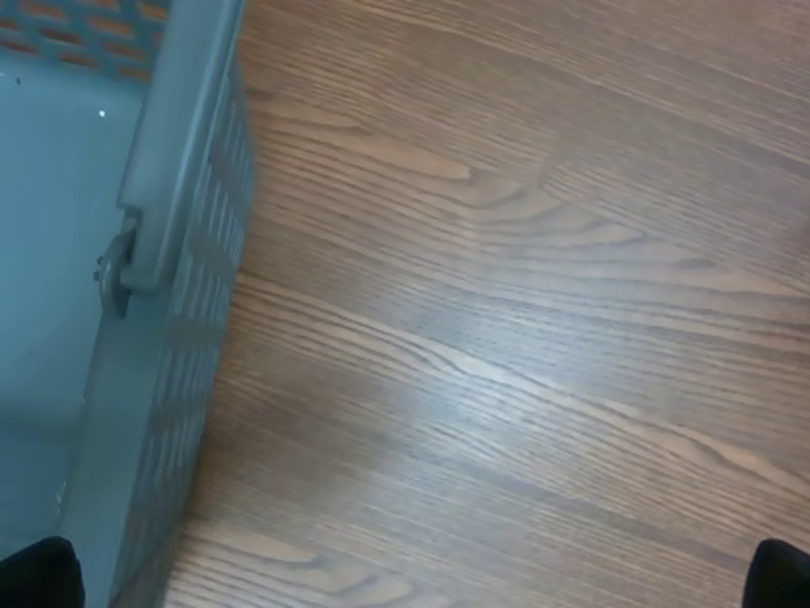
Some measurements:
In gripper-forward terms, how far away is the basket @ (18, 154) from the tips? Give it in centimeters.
about 34.8 centimeters

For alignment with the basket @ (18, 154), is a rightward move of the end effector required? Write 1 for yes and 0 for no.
0

